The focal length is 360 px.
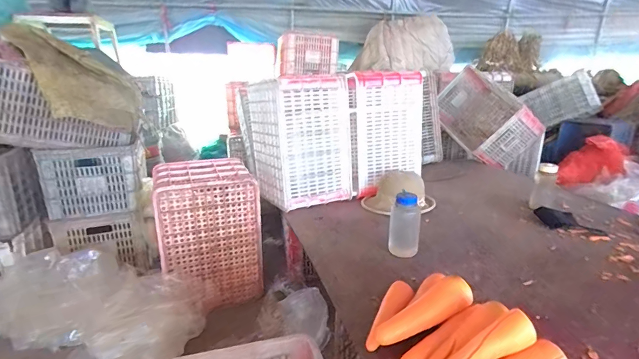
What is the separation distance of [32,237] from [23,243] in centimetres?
3.4

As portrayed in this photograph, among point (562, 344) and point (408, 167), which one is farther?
point (408, 167)

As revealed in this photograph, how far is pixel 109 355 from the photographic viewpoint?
41.38 inches

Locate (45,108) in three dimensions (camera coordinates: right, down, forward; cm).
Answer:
(-101.3, -26.2, 132.4)

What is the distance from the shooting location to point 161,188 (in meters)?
1.135

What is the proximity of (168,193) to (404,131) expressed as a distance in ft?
2.957

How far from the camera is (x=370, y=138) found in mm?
1407

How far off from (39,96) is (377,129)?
124.3 cm

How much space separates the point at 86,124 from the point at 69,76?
0.628 ft

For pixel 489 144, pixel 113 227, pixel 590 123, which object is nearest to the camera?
pixel 113 227

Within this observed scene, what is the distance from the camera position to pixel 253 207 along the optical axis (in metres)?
1.251

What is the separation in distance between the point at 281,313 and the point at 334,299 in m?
0.455

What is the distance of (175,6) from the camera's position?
2475 mm

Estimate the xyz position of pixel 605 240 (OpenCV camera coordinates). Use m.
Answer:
(0.842, 0.180, 1.057)

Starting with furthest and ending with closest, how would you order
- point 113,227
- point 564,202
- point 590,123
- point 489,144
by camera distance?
point 590,123 → point 489,144 → point 113,227 → point 564,202

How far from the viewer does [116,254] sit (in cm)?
145.9

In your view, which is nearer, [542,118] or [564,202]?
[564,202]

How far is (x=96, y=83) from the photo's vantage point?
131.1 centimetres

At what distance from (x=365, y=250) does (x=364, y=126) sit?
0.576 m

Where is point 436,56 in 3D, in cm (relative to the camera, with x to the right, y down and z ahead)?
(80.6, -85.1, 247.6)

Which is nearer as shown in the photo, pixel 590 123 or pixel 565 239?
pixel 565 239

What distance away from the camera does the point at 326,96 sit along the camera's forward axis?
4.254 ft

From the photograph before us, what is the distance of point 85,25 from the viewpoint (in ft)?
6.908
